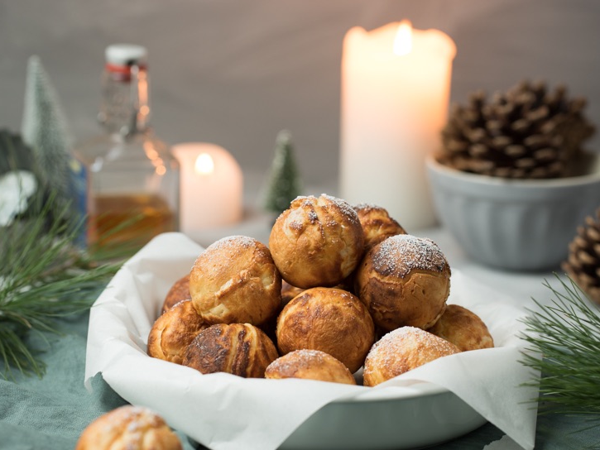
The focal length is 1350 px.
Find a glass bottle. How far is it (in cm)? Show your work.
Position in the image: (128, 160)
Edge pixels: (123, 44), (133, 244)
Apparent span = sqrt((133 - 123)^2 + (244 - 44)^2) = 200 px
Physical span: about 14.4 cm
Distance from the camera = focal length * physical span / apparent span = 1350 * 14.4 / 200 = 97.2 cm
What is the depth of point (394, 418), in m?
0.67
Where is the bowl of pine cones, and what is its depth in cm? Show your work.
Position in the image: (519, 175)
Edge pixels: (487, 265), (547, 86)
Apparent span = sqrt((547 - 487)^2 + (265 - 86)^2) = 189 px
Physical span: about 13.1 cm
Distance from the camera = focal length * physical span / apparent span = 1350 * 13.1 / 189 = 93.6 cm
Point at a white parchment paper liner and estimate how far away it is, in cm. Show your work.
Position in the image: (290, 404)
Edge pixels: (88, 348), (535, 394)
Apparent span = sqrt((535 - 88)^2 + (394 - 348)^2) = 449 px
Physical span: about 22.6 cm
Distance from the camera = focal length * physical span / apparent span = 1350 * 22.6 / 449 = 68.0 cm
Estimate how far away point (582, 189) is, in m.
0.92
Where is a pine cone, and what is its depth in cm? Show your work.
Position in the image: (516, 133)
Edge pixels: (442, 141), (591, 125)
Apparent span = sqrt((591 - 442)^2 + (141 - 125)^2) = 150 px
Physical span: about 10.4 cm
Distance from the camera = focal length * physical span / apparent span = 1350 * 10.4 / 150 = 93.6 cm
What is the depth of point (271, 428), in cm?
65.9
